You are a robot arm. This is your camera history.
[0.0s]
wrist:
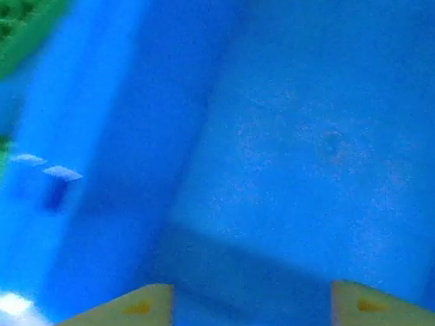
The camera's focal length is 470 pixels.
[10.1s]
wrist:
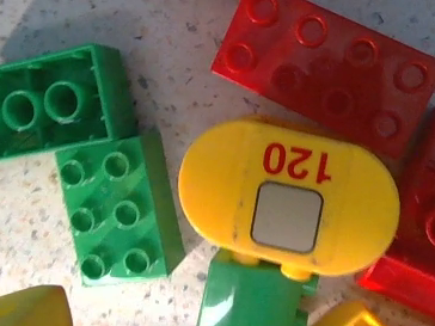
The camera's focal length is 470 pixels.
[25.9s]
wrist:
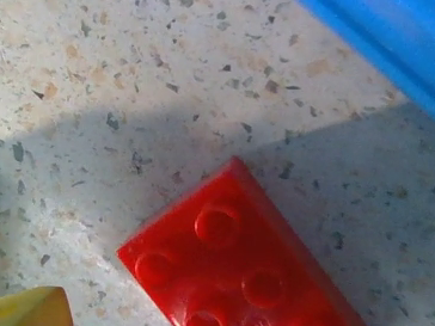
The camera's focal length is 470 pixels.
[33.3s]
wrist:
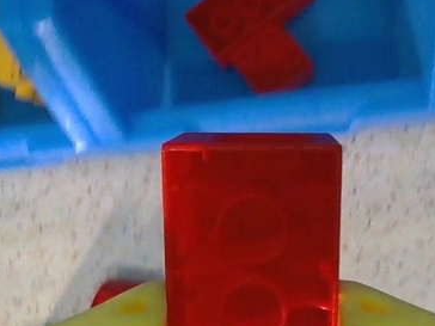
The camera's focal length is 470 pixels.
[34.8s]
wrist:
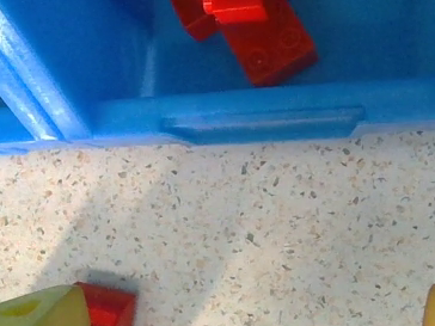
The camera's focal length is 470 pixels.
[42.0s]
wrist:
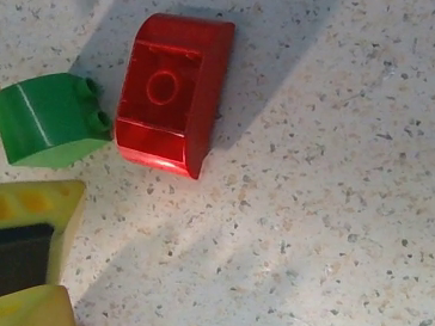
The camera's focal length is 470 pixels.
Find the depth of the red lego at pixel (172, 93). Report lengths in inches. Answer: About 6.9 in from the camera.
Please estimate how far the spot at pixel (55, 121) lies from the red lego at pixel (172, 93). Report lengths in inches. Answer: The distance is about 2.0 in.
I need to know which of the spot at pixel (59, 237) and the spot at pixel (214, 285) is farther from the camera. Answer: the spot at pixel (214, 285)
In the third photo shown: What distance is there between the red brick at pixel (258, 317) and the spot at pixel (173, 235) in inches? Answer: Close to 1.0 in.
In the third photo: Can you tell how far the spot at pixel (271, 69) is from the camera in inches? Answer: Approximately 4.4 in.
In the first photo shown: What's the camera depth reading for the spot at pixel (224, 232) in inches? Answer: Depth: 9.1 in.
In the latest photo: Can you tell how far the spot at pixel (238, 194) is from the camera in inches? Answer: About 7.3 in.
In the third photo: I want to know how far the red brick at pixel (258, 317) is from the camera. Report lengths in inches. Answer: Roughly 4.0 in.
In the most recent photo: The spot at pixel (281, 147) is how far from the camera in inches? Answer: Roughly 7.0 in from the viewpoint.
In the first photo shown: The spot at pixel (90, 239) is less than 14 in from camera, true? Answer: yes
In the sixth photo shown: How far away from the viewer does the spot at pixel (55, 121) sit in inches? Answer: The spot at pixel (55, 121) sits about 7.5 in away.
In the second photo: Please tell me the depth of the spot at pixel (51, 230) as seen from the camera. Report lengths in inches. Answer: Roughly 7.4 in.
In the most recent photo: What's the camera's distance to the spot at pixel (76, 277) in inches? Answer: 8.3 in or so.
